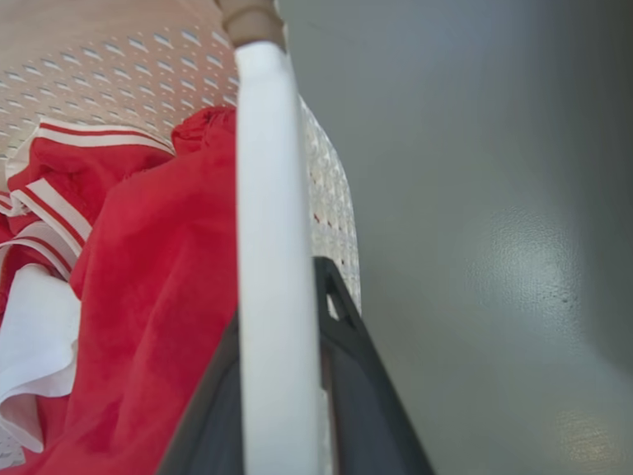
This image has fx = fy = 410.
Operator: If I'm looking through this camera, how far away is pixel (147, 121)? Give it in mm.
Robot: Roughly 200 mm.
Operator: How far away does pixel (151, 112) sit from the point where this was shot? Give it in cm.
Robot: Roughly 19.2 cm.
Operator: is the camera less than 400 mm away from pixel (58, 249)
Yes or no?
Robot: Yes.
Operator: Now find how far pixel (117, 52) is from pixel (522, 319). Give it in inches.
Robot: Roughly 8.6 in.
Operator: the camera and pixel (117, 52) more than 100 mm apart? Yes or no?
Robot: Yes.
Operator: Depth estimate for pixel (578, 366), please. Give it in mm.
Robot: Roughly 199 mm.
